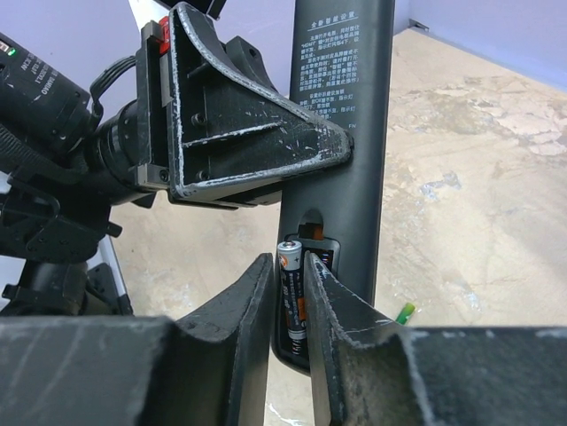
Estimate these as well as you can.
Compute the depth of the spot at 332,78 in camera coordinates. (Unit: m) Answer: 0.145 m
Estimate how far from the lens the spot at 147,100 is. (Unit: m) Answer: 0.174 m
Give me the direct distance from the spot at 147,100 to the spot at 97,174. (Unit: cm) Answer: 8.1 cm
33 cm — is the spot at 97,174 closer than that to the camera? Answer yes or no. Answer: Yes
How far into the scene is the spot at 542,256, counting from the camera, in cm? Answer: 38.6 cm
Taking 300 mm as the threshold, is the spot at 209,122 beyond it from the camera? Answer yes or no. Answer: No
